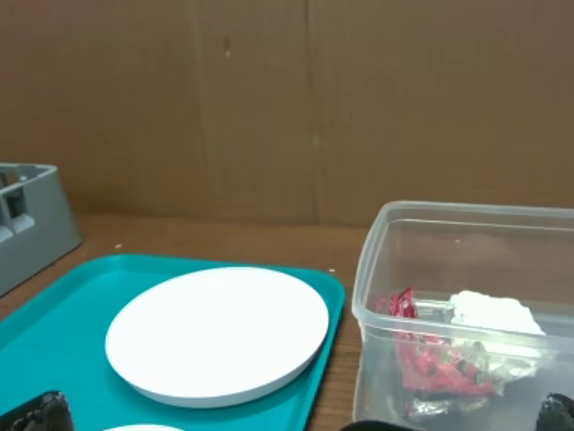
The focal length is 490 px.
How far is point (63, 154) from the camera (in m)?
0.712
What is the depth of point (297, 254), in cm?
57.4
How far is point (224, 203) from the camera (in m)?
0.675
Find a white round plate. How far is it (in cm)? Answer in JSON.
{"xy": [218, 334], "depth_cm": 41.8}
